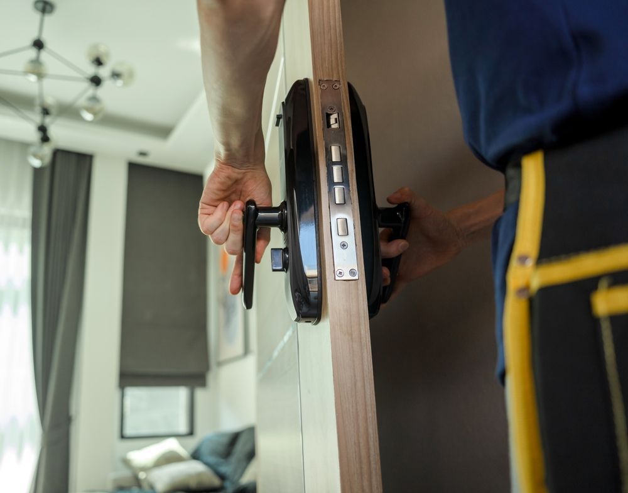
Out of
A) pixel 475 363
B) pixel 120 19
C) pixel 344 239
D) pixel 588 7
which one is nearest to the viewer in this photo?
pixel 588 7

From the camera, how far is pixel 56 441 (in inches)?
166

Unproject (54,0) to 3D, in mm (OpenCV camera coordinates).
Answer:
(-1515, -1434, 3416)

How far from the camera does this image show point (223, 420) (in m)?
4.90

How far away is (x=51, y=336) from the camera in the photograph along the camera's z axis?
173 inches

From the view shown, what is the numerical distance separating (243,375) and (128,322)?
1.07 m

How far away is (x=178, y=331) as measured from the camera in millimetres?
4930

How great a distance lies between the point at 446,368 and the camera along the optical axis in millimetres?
987

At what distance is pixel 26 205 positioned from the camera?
4551 mm

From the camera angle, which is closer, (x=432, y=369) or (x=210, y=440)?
(x=432, y=369)

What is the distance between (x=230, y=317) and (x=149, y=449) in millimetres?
1144

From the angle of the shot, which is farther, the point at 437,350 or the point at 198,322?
the point at 198,322

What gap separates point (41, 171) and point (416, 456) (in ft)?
14.7

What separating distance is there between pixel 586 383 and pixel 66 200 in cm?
492

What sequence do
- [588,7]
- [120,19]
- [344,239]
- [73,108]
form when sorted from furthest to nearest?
[73,108] → [120,19] → [344,239] → [588,7]

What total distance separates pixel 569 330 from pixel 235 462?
3.69 meters

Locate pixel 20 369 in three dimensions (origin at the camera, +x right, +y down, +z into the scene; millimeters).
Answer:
(-2139, 894, 4266)

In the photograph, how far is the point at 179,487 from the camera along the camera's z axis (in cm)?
367

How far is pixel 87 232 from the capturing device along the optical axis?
4.78 m

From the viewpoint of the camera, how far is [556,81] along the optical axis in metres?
0.40

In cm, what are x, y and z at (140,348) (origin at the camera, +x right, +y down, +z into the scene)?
(-140, 82, 472)

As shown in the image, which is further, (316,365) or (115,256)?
(115,256)

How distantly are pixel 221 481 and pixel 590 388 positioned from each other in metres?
3.78
